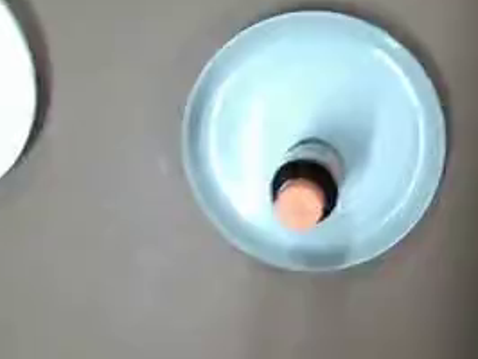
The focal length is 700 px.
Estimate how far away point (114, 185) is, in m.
0.531
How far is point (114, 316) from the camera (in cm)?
56.5
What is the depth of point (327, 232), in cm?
52.5
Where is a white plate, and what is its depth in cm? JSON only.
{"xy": [322, 76], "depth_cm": 49.0}
